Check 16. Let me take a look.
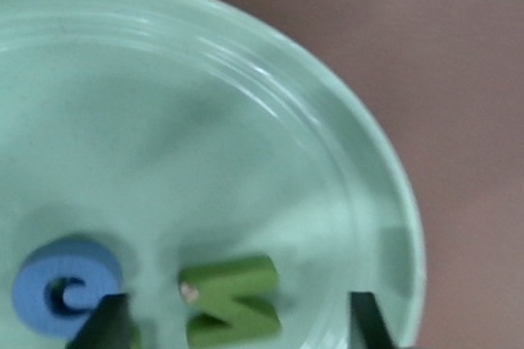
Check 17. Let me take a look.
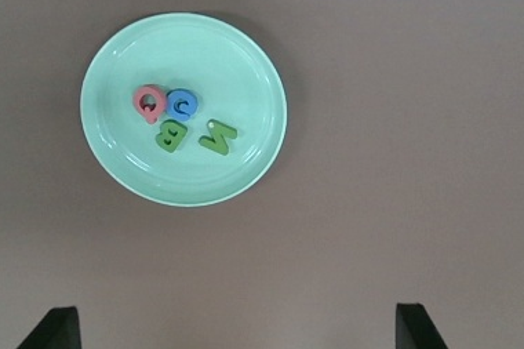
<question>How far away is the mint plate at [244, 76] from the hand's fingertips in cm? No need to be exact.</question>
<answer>37</answer>
